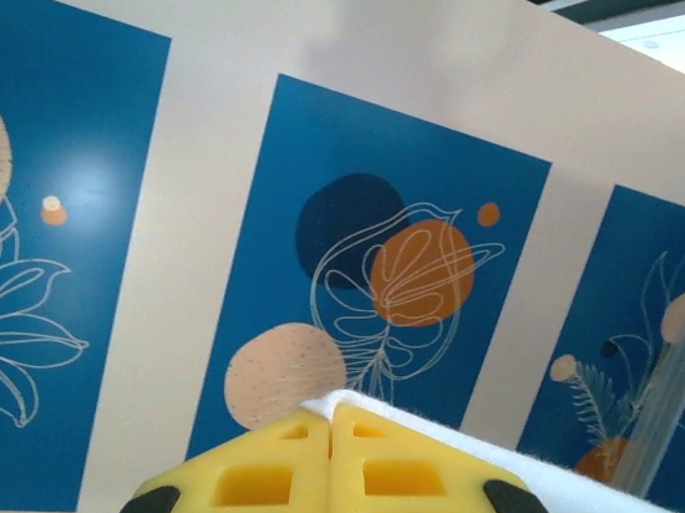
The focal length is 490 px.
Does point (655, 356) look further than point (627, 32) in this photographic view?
No

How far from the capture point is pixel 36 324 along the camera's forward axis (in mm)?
558

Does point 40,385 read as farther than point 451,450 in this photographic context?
Yes

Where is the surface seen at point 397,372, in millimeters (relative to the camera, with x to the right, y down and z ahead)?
(81, 171, 727)

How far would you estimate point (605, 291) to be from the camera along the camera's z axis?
809 millimetres

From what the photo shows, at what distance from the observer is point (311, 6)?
56.0 centimetres

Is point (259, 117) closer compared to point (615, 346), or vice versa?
point (259, 117)

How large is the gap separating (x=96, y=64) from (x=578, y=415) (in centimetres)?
90.2

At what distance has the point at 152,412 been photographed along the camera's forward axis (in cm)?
62.9

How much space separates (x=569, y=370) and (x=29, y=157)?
2.755 ft

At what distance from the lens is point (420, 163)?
65.1 centimetres

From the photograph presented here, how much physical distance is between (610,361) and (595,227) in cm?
25.1

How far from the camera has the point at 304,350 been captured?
67.2 centimetres

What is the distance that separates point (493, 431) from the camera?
0.816m

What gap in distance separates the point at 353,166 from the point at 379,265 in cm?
14.1

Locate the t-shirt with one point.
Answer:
[523, 475]

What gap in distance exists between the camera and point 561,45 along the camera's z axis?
67.0 cm

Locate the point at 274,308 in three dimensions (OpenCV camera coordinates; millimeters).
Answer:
(-90, 68, 642)
